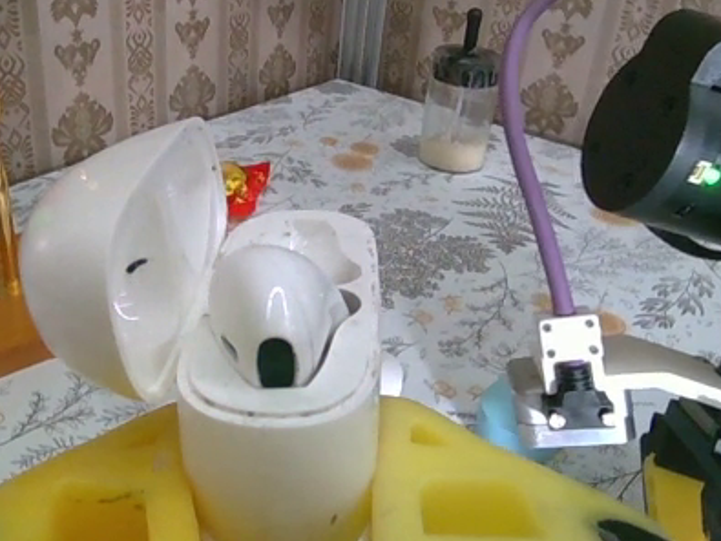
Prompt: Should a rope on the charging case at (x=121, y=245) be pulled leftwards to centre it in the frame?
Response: no

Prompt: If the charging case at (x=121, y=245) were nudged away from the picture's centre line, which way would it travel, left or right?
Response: left

